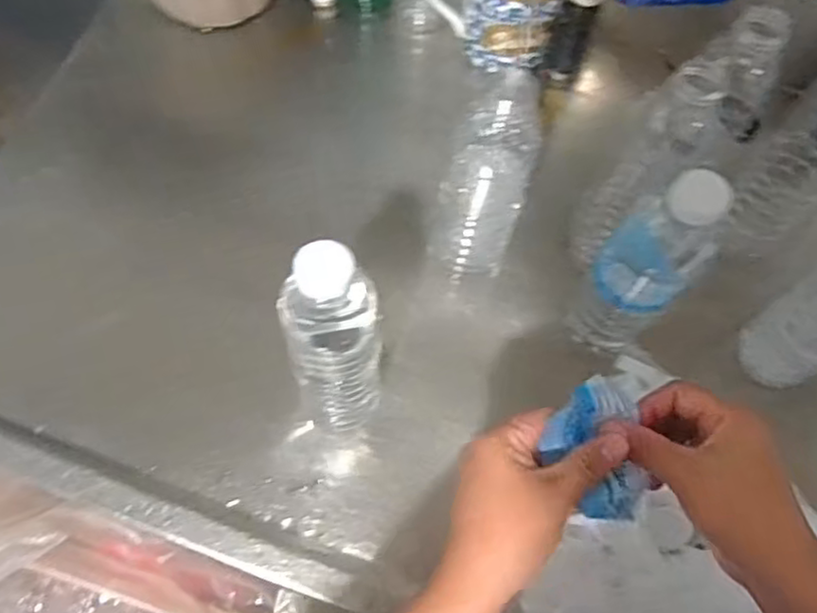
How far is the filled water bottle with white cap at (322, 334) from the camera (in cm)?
46.8
